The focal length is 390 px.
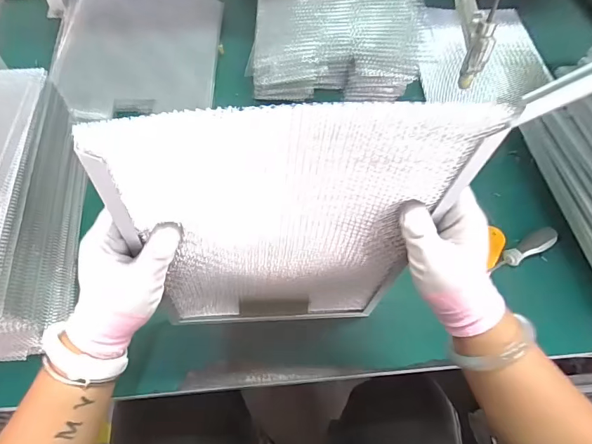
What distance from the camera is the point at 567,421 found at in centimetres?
34.3

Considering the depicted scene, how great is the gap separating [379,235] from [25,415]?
1.074 ft

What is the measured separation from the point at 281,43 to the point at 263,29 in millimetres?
66

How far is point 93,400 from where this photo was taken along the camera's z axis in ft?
1.015

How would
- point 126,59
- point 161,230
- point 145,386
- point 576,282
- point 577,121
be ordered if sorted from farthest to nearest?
point 126,59 → point 576,282 → point 577,121 → point 145,386 → point 161,230

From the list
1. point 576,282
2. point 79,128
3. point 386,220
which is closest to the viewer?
point 79,128

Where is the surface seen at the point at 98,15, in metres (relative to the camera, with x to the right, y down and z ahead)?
(-0.366, -0.383, 0.700)

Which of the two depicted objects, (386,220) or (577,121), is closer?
(386,220)

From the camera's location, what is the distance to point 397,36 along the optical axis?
60.0cm

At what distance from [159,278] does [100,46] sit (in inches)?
22.15

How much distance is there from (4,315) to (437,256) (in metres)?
0.402

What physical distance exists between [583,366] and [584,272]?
57.0cm

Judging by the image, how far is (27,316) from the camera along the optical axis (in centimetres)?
40.0

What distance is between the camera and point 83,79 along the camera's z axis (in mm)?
636

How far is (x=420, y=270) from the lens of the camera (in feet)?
1.061

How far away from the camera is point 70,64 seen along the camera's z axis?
2.139ft

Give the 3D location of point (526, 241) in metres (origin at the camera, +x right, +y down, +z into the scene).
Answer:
(0.343, 0.029, 0.619)

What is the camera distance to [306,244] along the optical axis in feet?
1.156

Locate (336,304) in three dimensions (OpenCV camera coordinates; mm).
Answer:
(49, 103, 495)

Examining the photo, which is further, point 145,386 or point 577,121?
point 577,121

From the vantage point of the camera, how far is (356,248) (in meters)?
0.358

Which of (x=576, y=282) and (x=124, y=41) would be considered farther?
(x=124, y=41)

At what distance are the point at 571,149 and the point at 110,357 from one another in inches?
23.69
